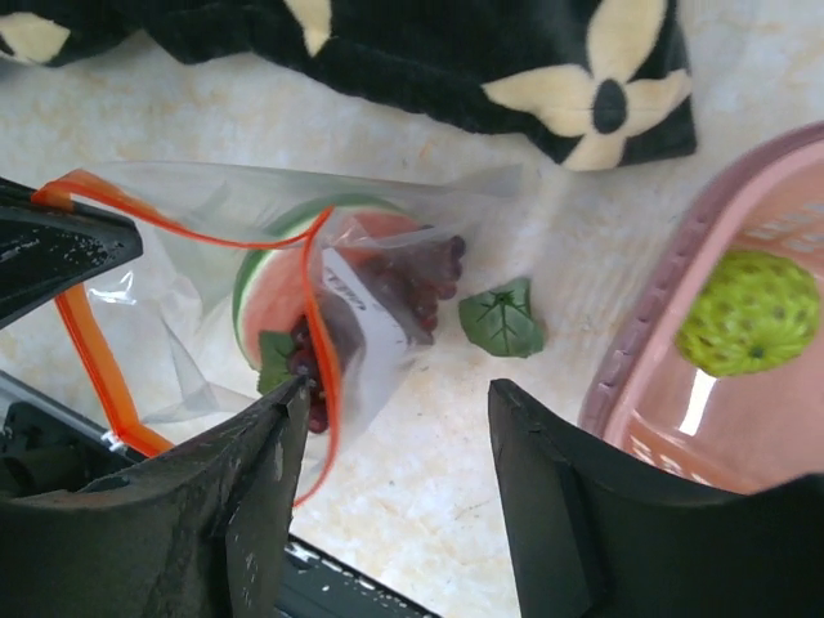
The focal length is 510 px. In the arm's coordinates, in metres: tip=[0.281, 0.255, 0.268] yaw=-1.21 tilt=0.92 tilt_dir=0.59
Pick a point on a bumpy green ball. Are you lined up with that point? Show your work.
Bumpy green ball: at (751, 321)
Going straight down, the gripper lands at: (496, 345)
Error right in the image ≈ 0.147 m
Error up in the image ≈ 0.019 m
Image right, in the arm's axes = (cos(yaw), sin(yaw)) = (cos(-1.21), sin(-1.21)) = (0.353, -0.936)
Image up, in the arm's axes = (-sin(yaw), cos(yaw)) = (0.936, 0.353)
Move = error right × image right + error up × image up = 0.147 × (0.353, -0.936) + 0.019 × (0.936, 0.353) = (0.070, -0.131) m
Target = tip + move = (0.281, 0.255) + (0.070, -0.131) = (0.351, 0.124) m
Distance to move = √(0.070² + (-0.131)²) = 0.149 m
Lined up (within 0.02 m)? 0.149 ≥ 0.02, so no
